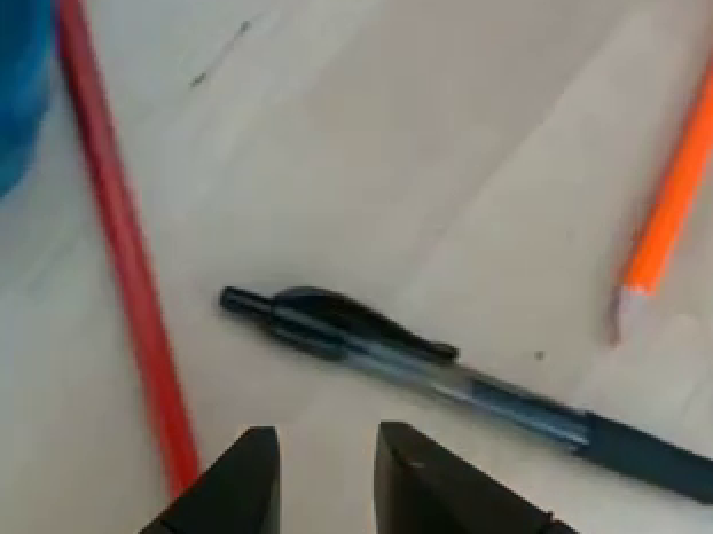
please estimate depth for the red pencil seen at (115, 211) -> The z-distance from the camera to the red pencil seen at (115, 211) is 0.148 m.
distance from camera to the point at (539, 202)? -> The point at (539, 202) is at a depth of 0.187 m.
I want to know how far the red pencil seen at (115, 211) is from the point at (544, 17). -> The estimated distance from the point at (544, 17) to the red pencil seen at (115, 211) is 0.116 m.
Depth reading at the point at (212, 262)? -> The distance from the camera to the point at (212, 262) is 0.156 m.
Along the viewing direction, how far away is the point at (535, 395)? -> The point at (535, 395) sits 0.174 m from the camera.
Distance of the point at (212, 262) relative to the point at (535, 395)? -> As the crow flies, the point at (535, 395) to the point at (212, 262) is 0.079 m.
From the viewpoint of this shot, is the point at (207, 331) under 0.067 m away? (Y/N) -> N.
